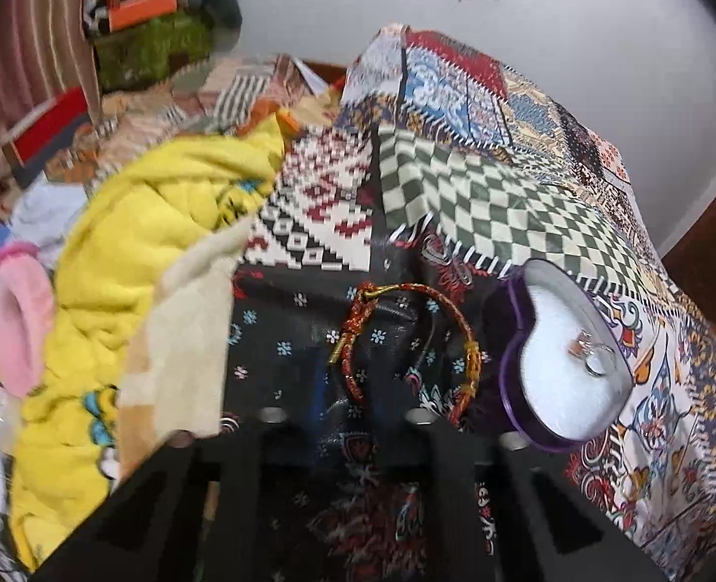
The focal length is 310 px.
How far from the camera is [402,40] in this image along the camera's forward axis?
437 mm

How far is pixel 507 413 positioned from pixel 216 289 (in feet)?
0.468

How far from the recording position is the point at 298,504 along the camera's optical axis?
9.2cm

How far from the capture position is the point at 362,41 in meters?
1.023

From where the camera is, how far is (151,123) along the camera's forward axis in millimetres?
430

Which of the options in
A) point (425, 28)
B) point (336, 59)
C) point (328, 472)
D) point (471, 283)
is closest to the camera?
point (328, 472)

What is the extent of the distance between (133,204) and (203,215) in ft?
0.214

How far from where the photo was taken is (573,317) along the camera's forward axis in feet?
0.455

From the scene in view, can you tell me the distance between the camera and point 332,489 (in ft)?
0.312

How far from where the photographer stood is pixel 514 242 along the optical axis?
182 millimetres

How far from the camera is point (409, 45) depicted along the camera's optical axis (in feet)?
1.388

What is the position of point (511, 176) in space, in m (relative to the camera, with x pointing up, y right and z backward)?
(0.096, 0.131, -0.224)

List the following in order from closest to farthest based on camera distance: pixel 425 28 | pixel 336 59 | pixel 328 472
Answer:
pixel 328 472, pixel 425 28, pixel 336 59

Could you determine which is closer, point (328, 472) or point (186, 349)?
point (328, 472)

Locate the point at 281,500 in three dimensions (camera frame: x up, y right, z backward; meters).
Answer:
(-0.079, -0.028, -0.092)

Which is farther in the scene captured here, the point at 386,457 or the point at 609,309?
the point at 609,309

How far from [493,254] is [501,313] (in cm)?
5.9

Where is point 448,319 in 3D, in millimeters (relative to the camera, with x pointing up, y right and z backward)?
(-13, 40, -131)

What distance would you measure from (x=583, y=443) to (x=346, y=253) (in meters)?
0.144

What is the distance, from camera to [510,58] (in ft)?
3.055

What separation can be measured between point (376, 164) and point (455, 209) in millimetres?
62

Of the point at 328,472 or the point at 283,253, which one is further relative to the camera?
the point at 283,253

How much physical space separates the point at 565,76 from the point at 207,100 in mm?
1466
